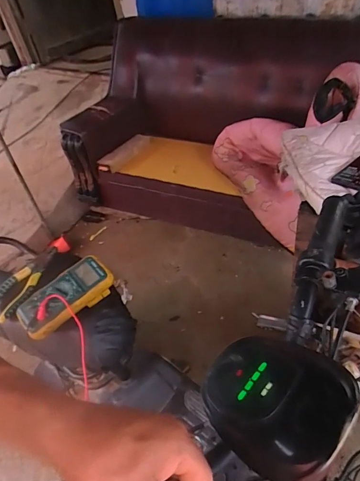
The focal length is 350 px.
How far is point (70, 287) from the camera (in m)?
0.699
